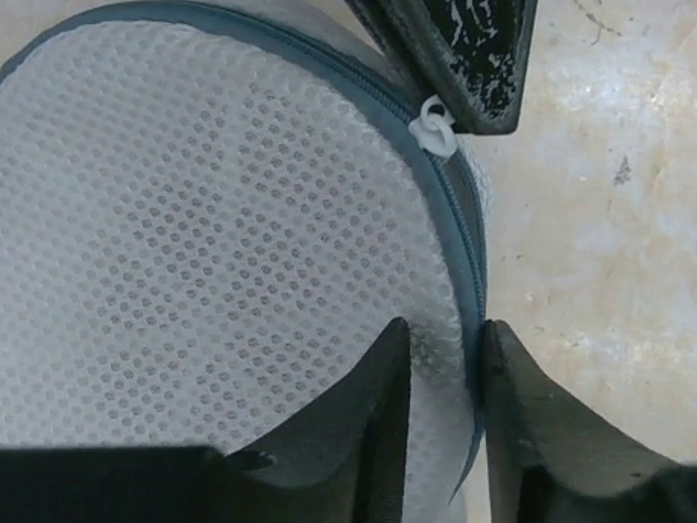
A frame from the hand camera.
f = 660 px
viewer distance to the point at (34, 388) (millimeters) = 194
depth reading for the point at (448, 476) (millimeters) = 158
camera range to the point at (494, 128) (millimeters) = 130
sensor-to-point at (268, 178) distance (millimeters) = 158
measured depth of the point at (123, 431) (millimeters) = 188
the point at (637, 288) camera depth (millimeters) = 256
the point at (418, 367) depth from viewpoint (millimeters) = 113
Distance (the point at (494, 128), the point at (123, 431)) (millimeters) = 129
